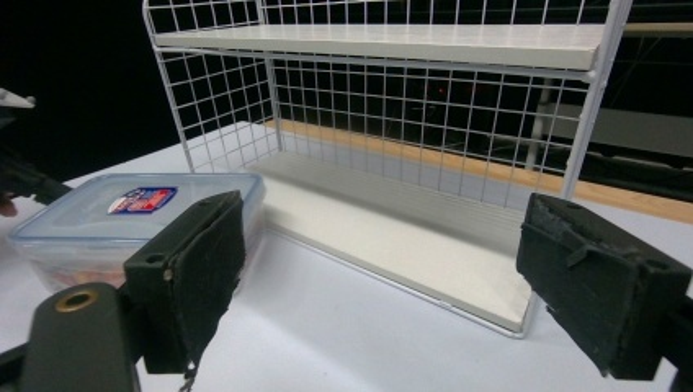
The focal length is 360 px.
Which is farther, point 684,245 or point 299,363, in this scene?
point 684,245

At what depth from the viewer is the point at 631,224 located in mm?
377

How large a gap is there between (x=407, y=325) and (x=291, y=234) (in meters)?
0.159

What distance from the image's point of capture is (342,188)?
0.446 m

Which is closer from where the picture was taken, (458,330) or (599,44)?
(599,44)

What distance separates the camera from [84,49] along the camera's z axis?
69.5cm

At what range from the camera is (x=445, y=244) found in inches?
13.29

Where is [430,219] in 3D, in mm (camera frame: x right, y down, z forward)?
(89, 25, 375)

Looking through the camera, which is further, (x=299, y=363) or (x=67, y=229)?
(x=67, y=229)

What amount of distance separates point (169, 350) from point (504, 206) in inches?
15.24

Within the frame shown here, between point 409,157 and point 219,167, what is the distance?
0.288 meters

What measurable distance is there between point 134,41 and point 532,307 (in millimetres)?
862

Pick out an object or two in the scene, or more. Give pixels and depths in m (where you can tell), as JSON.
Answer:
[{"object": "rack", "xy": [409, 138]}, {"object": "box", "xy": [131, 218], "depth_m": 0.312}]

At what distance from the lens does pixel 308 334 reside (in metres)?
0.273

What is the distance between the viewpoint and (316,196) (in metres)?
0.431

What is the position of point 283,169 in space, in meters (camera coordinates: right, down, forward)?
(-0.088, -0.038, 0.506)

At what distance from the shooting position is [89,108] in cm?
72.2

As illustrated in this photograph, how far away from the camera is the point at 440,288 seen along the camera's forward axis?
290 mm
